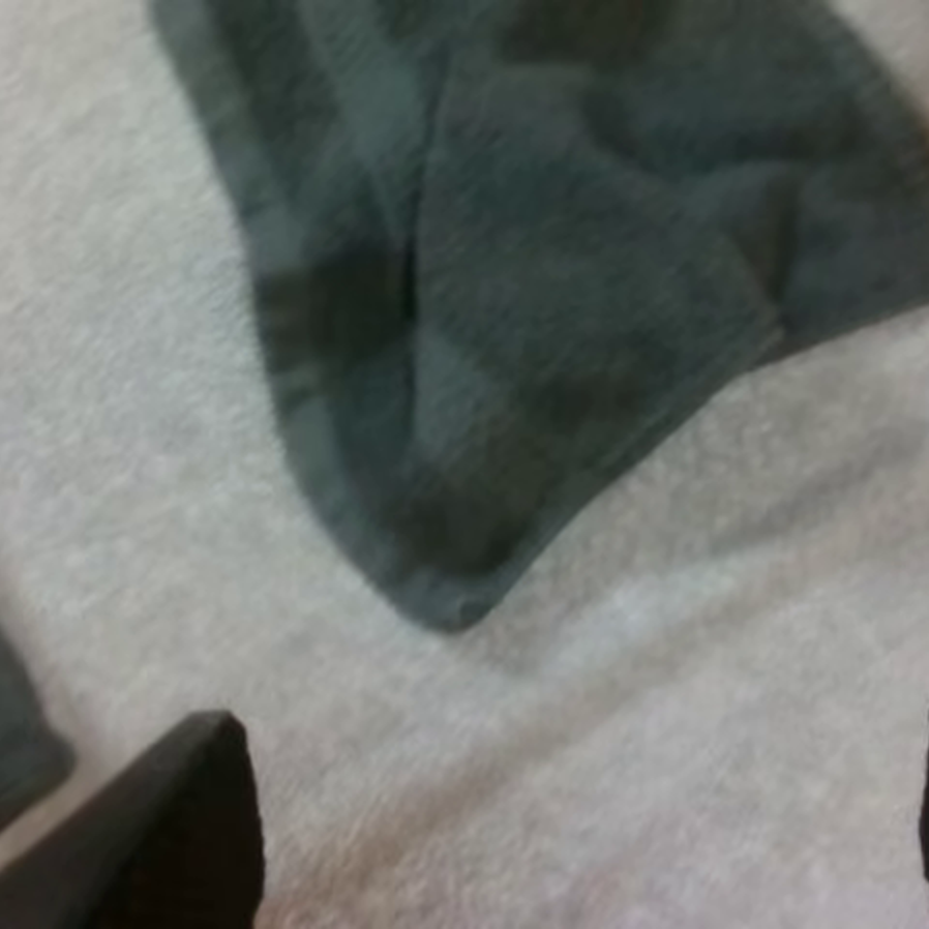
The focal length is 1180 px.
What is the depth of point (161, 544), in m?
0.33
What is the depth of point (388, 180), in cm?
36.6
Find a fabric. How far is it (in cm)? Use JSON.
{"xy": [533, 221], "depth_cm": 35.9}
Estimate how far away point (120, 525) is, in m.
0.34
